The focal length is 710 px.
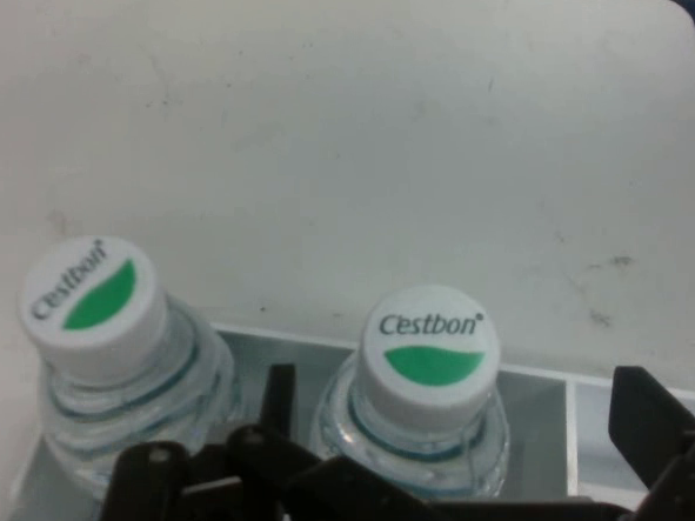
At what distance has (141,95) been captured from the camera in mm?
438

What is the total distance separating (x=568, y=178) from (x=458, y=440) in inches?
10.06

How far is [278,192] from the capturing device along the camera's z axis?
0.402 metres

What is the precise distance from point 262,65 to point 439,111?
11.6cm

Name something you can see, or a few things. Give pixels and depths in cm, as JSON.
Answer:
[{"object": "white cap", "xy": [433, 354], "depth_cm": 17.7}]

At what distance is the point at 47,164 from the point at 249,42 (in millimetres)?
149

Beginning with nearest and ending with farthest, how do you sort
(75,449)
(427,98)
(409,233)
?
(75,449), (409,233), (427,98)

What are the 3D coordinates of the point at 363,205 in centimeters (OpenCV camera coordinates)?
(0.9, -3.1, 39.8)

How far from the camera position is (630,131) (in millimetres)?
427

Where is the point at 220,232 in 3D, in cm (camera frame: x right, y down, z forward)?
(-6.9, -1.5, 38.7)

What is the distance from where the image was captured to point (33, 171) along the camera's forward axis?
1.336ft

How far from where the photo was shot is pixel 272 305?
365 mm

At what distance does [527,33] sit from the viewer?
46.9cm

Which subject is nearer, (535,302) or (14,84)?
(535,302)

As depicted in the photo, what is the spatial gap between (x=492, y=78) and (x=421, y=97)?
0.157 feet

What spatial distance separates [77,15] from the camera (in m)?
0.473

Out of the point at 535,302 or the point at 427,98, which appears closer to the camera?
the point at 535,302

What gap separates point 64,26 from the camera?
46.8 cm
